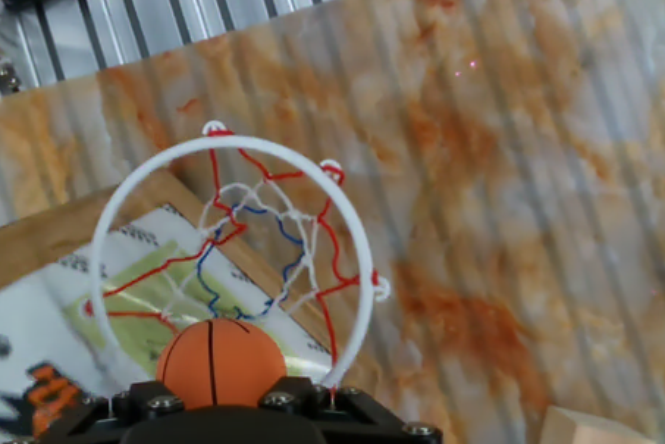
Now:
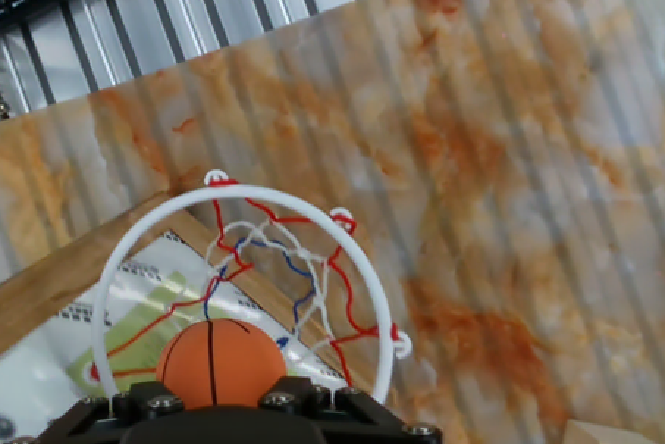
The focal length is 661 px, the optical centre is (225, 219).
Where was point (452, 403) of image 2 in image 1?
[436, 385]
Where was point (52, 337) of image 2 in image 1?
[49, 280]
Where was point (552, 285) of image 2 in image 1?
[538, 273]
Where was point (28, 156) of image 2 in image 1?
[36, 129]
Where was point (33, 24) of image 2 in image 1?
[47, 2]
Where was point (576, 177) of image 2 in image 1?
[564, 169]
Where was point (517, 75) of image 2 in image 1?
[510, 69]
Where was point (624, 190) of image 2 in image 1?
[611, 183]
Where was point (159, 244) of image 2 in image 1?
[157, 215]
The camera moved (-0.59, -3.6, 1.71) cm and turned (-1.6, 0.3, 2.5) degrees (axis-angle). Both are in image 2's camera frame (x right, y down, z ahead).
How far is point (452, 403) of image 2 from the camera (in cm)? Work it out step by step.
Same point in image 1: (436, 385)
Lens distortion: small
With the camera's turn undone = (436, 385) rotated by (1.6, -0.3, -2.5) degrees = (437, 356)
Shift in y = 356 - 403 = -47 px
Pixels from centre = 356 - 219 = 137 px
Depth = (focal length * move down - pixels from centre * move ahead) / shift = (661 * (-3.6) - 137 * 1.71) / (-47) = (-2379.6 - 234.27) / (-47) = -2613.87 / (-47) = 55.6 cm
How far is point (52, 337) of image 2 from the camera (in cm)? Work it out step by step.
Same point in image 1: (49, 280)
Lens distortion: small
With the camera's turn undone = (49, 280) rotated by (1.6, -0.3, -2.5) degrees = (48, 269)
Shift in y = 269 - 337 = -68 px
Pixels from centre = 269 - 219 = 50 px
Depth = (focal length * move down - pixels from centre * move ahead) / shift = (661 * (-3.6) - 50 * 1.71) / (-68) = (-2379.6 - 85.5) / (-68) = -2465.1 / (-68) = 36.3 cm
